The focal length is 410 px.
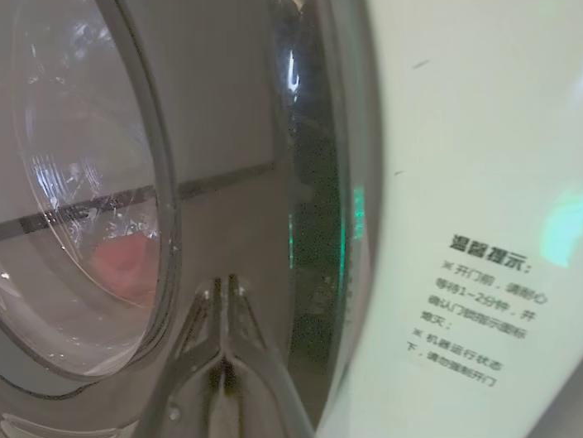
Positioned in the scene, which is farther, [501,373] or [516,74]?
[501,373]

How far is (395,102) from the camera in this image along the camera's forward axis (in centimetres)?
11.9

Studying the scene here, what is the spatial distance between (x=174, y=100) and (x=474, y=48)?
8.4 cm

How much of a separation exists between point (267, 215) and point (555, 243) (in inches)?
3.04

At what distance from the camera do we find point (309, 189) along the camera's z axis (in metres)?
0.116

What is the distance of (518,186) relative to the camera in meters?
0.118

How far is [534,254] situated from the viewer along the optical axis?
0.121 metres

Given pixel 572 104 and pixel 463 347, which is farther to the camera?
pixel 463 347

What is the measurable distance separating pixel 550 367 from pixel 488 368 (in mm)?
16

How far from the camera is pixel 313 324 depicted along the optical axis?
0.425ft

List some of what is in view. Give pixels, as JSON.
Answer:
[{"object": "door", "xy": [22, 173]}]

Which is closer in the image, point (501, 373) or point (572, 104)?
point (572, 104)

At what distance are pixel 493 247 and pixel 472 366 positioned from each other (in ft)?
0.137

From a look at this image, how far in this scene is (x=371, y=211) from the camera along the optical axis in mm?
126

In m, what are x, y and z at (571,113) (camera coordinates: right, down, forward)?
(0.067, -0.026, 0.109)

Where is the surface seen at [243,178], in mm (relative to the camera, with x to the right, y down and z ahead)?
(-14, -12, 120)

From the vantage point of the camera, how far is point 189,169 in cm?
12.6

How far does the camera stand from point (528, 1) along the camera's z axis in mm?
104
